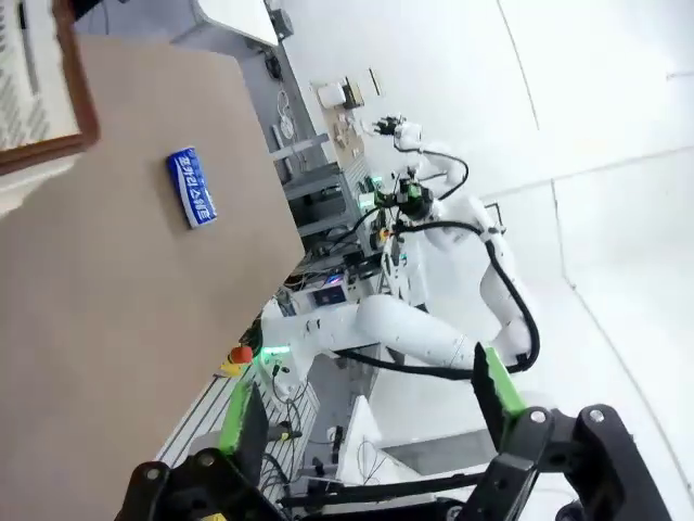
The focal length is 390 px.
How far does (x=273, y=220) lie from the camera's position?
0.95 m

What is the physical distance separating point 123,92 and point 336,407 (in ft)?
10.59

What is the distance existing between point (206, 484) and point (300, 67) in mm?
4382

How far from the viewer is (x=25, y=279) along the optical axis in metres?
0.32

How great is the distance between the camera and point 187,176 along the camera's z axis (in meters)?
0.60

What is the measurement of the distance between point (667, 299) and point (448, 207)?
343.8 centimetres

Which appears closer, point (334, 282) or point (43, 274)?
point (43, 274)

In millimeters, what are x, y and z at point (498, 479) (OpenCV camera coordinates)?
(35, 50, 78)

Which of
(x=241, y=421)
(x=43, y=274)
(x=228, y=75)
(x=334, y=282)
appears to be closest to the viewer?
(x=241, y=421)

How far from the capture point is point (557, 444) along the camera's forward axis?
9.4 cm

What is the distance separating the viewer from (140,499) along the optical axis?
0.08m

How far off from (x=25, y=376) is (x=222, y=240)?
466 millimetres

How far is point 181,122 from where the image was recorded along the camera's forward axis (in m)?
0.66

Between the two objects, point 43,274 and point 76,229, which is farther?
point 76,229

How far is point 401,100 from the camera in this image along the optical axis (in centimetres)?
376.9

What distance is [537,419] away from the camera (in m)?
0.10

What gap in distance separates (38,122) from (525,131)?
4143 mm

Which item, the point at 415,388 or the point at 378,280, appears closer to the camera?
the point at 378,280

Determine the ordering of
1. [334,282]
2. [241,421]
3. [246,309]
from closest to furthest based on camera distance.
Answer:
[241,421], [246,309], [334,282]

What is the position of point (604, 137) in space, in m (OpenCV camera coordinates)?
(2.694, -1.361, 3.374)

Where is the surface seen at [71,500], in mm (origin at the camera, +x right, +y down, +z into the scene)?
(-291, 245, 285)

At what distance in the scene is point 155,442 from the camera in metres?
0.43

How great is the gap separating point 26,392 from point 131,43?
0.58 meters
